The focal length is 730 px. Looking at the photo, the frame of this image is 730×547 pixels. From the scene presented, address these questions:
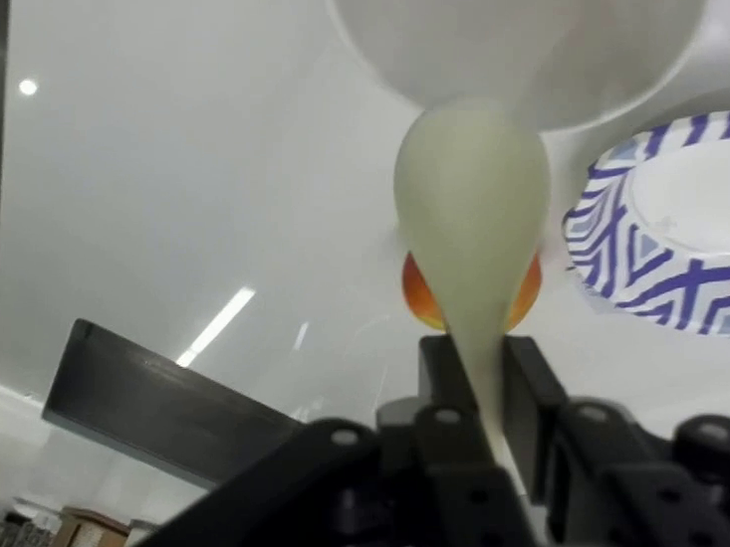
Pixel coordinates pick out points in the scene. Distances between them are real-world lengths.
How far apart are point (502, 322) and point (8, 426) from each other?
1.21 m

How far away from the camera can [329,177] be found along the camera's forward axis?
438 millimetres

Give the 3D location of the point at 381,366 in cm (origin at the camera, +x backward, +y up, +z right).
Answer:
(-66.5, -8.5, 1.5)

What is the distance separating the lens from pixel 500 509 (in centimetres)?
9.4

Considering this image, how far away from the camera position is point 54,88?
1.432ft

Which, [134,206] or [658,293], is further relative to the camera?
[134,206]

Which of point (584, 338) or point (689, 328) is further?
point (584, 338)

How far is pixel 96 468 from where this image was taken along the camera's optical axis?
1.23 meters

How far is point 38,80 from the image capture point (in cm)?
43.3

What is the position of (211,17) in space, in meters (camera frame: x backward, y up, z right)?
(-0.356, 0.124, -0.074)

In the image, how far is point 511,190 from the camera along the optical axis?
0.563 ft

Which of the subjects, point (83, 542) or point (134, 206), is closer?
point (134, 206)

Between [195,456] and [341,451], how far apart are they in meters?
0.95

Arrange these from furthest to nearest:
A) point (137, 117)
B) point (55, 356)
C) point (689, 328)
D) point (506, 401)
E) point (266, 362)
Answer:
1. point (55, 356)
2. point (266, 362)
3. point (137, 117)
4. point (689, 328)
5. point (506, 401)

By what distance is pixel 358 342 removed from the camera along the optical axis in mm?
634

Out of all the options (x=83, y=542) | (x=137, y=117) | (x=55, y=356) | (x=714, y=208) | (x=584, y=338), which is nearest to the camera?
(x=714, y=208)

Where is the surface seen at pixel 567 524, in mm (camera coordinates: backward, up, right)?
(-125, -43, 35)

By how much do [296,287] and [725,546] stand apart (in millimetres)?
497

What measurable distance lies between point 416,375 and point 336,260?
192 millimetres

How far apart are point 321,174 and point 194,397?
0.50m

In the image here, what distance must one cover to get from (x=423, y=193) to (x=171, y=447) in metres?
0.91

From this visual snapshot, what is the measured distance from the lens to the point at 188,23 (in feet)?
1.20

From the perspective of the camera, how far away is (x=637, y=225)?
1.281 ft
